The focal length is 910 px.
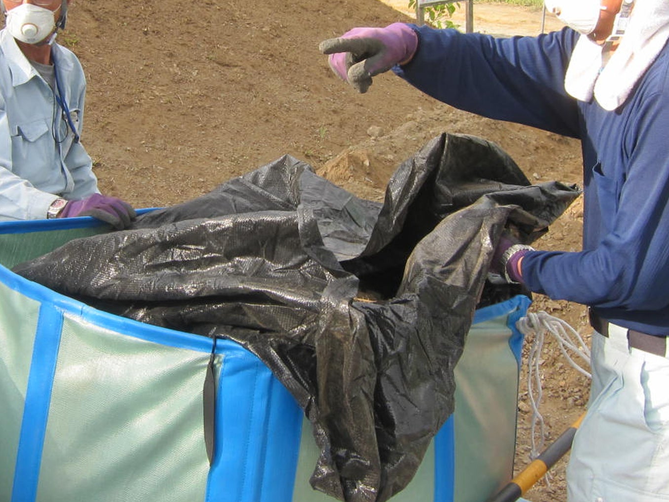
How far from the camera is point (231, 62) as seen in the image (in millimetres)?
8254

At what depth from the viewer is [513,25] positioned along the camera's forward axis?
46.8 ft

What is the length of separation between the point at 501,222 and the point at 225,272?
55 centimetres

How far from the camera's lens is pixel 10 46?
8.34ft

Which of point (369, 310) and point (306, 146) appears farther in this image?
point (306, 146)

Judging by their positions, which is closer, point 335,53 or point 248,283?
point 248,283

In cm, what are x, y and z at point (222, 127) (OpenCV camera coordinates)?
(-90, -100, 727)

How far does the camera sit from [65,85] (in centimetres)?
273

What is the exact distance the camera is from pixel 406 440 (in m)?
1.55

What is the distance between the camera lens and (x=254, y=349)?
60.2 inches

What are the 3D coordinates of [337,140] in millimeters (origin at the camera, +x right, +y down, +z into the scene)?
(29, -934, 7648)

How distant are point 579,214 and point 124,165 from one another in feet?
10.1

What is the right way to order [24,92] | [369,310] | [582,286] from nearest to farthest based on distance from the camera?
[369,310] < [582,286] < [24,92]

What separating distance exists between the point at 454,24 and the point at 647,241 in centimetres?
952

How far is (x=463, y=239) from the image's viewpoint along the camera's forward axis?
1745mm

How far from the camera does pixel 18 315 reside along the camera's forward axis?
5.68ft

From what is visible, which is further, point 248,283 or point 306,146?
point 306,146

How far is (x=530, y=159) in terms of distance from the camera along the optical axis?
744 cm

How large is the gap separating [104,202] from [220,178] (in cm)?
428

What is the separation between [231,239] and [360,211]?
424 mm

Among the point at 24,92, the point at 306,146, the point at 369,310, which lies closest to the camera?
the point at 369,310

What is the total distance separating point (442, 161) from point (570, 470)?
0.75 meters

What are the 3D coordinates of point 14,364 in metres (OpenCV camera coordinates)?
(-0.62, 0.22, 1.76)
